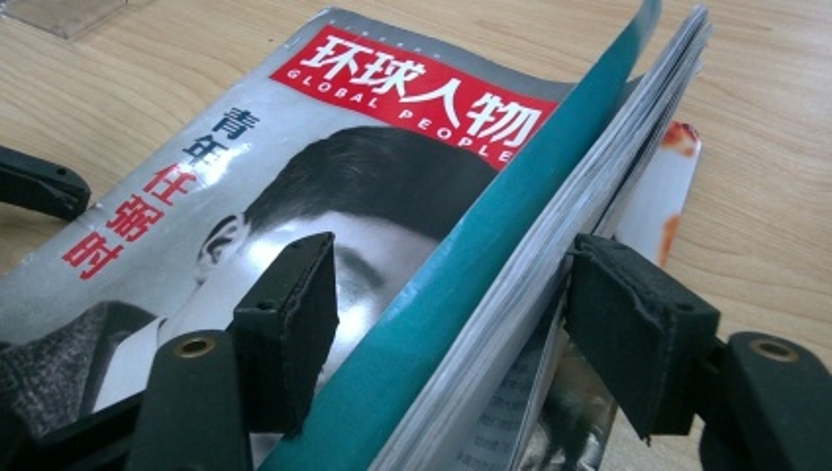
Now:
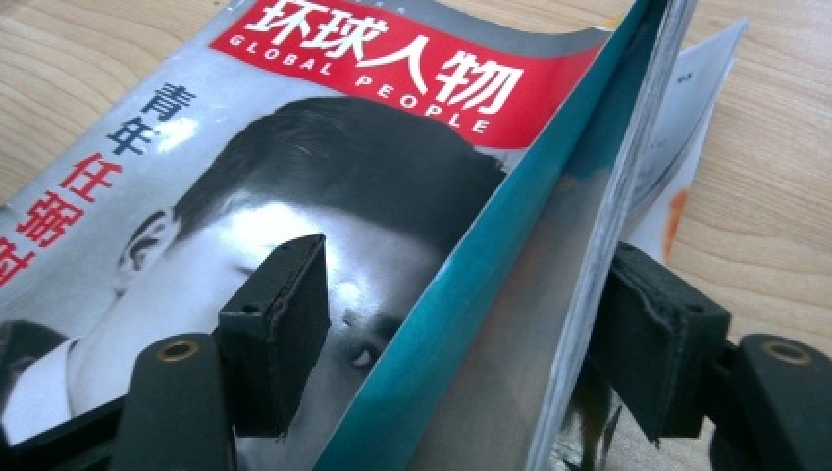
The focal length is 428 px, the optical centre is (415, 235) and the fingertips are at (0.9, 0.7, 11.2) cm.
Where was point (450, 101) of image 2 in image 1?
[479, 134]
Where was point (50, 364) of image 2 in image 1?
[143, 337]
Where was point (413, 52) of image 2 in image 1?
[447, 91]
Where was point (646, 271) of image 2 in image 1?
[638, 270]
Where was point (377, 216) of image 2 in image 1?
[419, 227]
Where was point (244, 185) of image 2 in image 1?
[304, 197]
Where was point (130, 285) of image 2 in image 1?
[209, 275]
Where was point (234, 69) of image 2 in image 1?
[292, 98]
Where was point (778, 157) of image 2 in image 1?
[750, 191]
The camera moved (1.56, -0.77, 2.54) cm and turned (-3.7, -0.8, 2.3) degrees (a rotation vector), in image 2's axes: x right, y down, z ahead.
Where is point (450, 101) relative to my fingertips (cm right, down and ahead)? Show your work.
Same point in image 1: (479, 134)
Lens distortion: small
Corrected for the turn = (479, 134) rotated by (3.7, 0.8, -2.3) degrees = (482, 101)
Shift in x = 482 - 450 = 32 px
Pixels from centre = 482 - 415 = 67 px
Depth = (focal length * move right - pixels from centre * move ahead) / shift = (428 * 1.56 - 67 * 2.54) / 32 = (667.68 - 170.18) / 32 = 497.5 / 32 = 15.5 cm
Right of the camera = (x - centre x) * depth / focal length = (450 - 415) * 15.5 / 428 = 1.3 cm
Down from the camera = (y - centre y) * depth / focal length = (101 - 235) * 15.5 / 428 = -4.9 cm
From the fingertips = (right, down, depth) - fingertips = (1.3, -4.9, 15.5) - (0.9, 0.7, 11.2) = (0.4, -5.6, 4.3) cm
If I closed now, would that point be between the fingertips? no
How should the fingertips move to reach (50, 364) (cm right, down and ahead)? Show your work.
Same point in image 1: (143, 337)
Lens distortion: small
Corrected for the turn = (143, 337) rotated by (3.7, 0.8, -2.3) degrees = (159, 318)
Shift in x = 159 - 50 = 109 px
Pixels from centre = 159 - 415 = -256 px
Depth = (focal length * move right - pixels from centre * move ahead) / shift = (428 * 1.56 - (-256) * 2.54) / 109 = (667.68 - (-650.24)) / 109 = 1317.92 / 109 = 12.1 cm
Right of the camera = (x - centre x) * depth / focal length = (50 - 415) * 12.1 / 428 = -10.3 cm
Down from the camera = (y - centre y) * depth / focal length = (364 - 235) * 12.1 / 428 = 3.6 cm
From the fingertips = (right, down, depth) - fingertips = (-10.3, 3.6, 12.1) - (0.9, 0.7, 11.2) = (-11.2, 2.9, 0.9) cm
If I closed now, would that point be between the fingertips? no
